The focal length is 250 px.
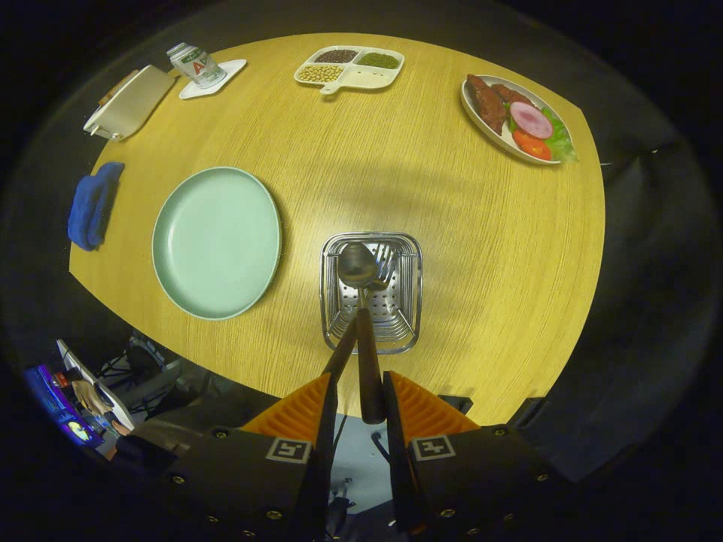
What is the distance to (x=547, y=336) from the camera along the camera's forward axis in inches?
10.95

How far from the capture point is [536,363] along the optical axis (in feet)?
0.921

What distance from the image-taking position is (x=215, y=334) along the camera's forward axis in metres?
0.293

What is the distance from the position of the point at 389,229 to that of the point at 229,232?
0.200 metres

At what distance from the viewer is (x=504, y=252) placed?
0.276m

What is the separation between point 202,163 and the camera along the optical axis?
0.914ft

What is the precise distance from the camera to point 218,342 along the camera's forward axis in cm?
29.4

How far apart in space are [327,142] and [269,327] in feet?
0.924

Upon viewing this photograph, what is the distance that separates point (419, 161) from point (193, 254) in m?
0.326

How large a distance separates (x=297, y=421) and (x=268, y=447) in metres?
0.026

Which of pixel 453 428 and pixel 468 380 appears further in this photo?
pixel 468 380

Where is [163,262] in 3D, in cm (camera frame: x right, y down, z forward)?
(-27.9, -1.8, 26.7)

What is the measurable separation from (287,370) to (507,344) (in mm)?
301

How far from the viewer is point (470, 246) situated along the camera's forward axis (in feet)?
0.908

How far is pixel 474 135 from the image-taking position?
26.9cm

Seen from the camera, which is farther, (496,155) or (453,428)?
(496,155)

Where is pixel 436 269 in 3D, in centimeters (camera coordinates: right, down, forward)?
(8.8, -0.3, 27.9)

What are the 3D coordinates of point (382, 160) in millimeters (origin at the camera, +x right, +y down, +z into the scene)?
(26, -156, 275)

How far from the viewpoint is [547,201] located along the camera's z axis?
0.270m

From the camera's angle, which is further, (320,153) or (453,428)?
(320,153)

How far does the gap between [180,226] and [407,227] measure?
0.308m
